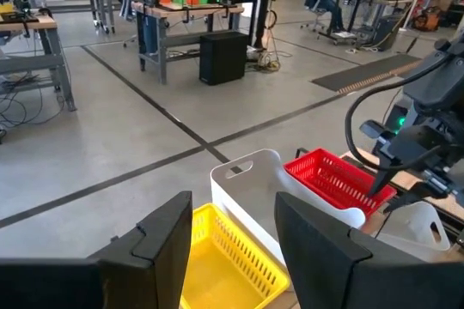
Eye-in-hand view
In camera coordinates, the yellow basket at (x=235, y=279) has a depth of 36.8 centimeters.
For the fingers to point right at the yellow basket at (x=235, y=279), the wrist-cam view says move down.
